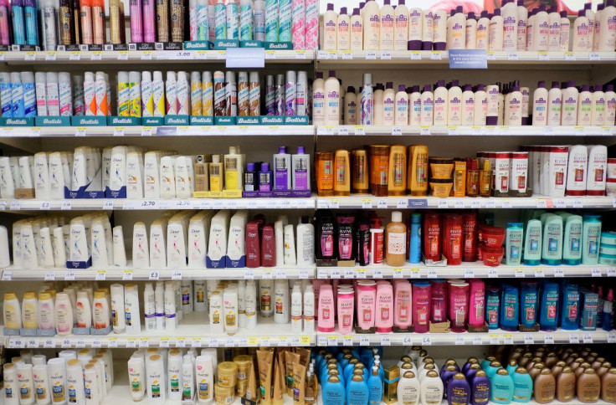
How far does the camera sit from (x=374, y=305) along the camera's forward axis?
3.05 meters

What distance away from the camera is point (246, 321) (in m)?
3.13

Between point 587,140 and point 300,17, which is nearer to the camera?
point 300,17

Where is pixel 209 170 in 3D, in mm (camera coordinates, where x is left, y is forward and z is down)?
(633, 3008, -208)

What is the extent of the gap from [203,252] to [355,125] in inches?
50.6

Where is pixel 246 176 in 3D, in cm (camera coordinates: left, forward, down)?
(40, 301, -16)

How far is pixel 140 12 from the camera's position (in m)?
2.92

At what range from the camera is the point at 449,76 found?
3410mm

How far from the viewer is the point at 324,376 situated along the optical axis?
9.64 feet

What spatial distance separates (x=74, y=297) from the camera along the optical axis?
312 centimetres

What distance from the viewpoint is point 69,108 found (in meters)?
2.98

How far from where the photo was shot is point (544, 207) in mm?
2965

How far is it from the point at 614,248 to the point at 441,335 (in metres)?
1.27

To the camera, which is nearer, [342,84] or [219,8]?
[219,8]

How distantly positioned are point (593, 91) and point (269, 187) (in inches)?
86.2

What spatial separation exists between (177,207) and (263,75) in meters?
1.15

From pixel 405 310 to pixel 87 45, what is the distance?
263 centimetres

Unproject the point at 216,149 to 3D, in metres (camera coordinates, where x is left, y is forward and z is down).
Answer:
(0.69, 3.49, -0.40)

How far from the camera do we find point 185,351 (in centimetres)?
322

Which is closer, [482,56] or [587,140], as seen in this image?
[482,56]

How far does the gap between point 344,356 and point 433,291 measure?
2.40 ft
